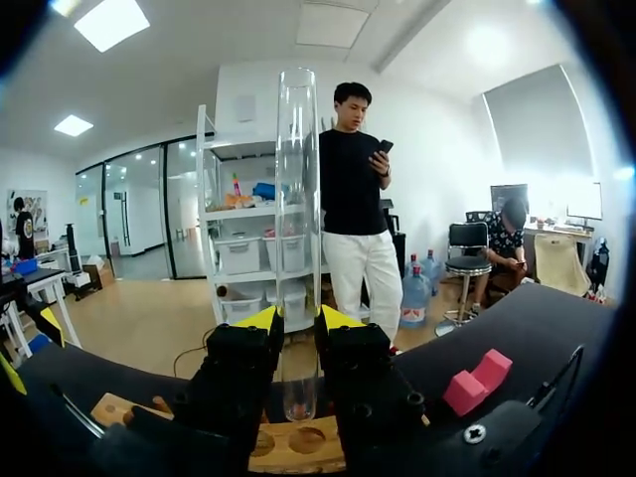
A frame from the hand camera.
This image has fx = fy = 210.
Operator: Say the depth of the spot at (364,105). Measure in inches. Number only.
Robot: 37.3
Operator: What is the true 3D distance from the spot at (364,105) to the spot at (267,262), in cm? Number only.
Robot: 113.8
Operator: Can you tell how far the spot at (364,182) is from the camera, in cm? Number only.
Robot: 102.0
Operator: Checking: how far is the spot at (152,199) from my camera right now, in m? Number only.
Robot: 3.053
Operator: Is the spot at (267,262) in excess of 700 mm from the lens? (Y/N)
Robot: Y
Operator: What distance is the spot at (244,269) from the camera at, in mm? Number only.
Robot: 1309
